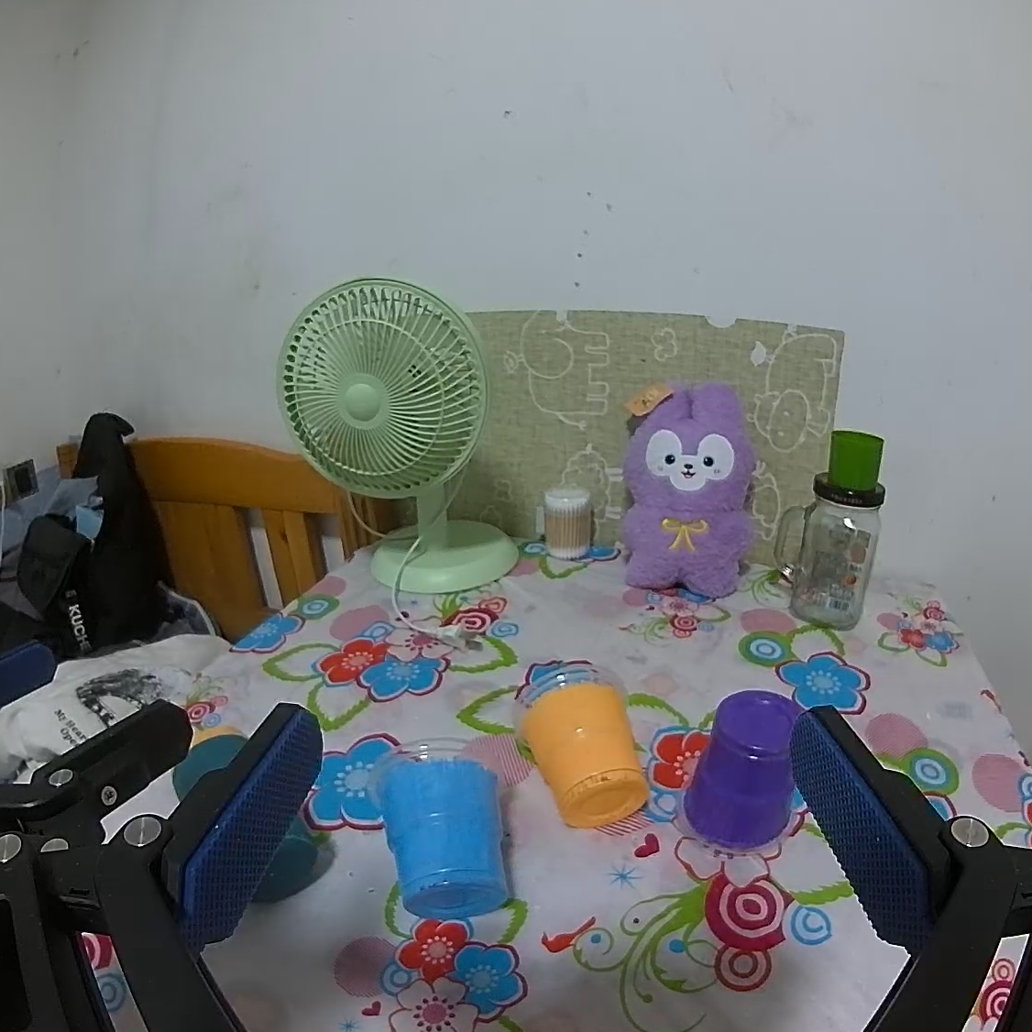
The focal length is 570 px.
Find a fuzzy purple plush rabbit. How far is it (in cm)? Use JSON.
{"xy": [685, 498], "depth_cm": 55.3}
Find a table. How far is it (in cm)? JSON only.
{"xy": [879, 653], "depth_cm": 46.2}
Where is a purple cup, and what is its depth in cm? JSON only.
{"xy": [741, 768], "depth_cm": 27.2}
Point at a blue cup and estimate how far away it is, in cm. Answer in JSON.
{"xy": [444, 828], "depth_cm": 24.8}
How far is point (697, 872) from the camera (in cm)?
27.3
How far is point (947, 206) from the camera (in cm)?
42.8
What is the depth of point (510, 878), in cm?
27.6
